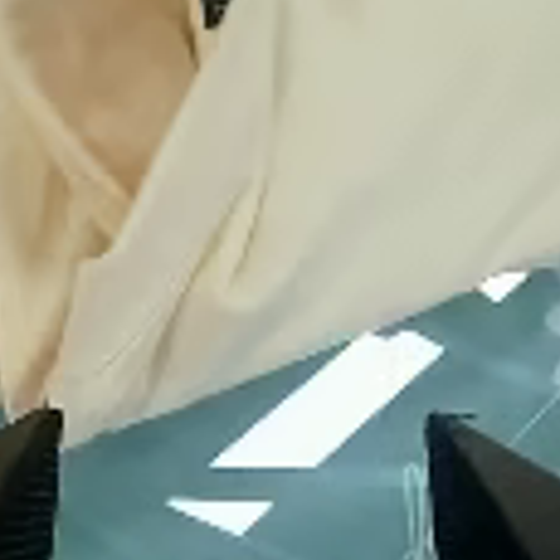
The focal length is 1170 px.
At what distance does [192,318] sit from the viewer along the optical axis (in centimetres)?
24.1

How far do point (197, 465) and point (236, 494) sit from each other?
16 mm

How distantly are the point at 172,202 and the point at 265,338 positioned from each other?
4.8cm

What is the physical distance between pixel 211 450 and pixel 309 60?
0.352 feet

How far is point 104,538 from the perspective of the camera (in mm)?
284

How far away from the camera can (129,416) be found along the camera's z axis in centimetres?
24.3

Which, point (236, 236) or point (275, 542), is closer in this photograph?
point (236, 236)

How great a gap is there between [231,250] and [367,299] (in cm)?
4.6

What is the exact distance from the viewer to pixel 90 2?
0.234 meters

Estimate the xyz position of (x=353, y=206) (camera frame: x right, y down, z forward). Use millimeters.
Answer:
(16, -16, 262)

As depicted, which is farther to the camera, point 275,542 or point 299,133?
point 275,542

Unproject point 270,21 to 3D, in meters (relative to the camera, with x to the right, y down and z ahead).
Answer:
(-0.002, -0.051, 0.231)

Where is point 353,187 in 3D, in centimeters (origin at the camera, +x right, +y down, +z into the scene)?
(1.6, -2.1, 26.1)

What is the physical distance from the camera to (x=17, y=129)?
0.241 m

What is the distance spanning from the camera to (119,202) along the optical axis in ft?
0.776

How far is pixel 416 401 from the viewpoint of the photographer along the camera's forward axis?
35.0 cm

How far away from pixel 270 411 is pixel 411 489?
63 mm

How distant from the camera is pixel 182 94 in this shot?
0.245 m

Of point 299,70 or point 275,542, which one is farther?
point 275,542

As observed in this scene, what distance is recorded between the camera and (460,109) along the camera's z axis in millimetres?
280

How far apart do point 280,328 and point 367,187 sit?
3.7cm
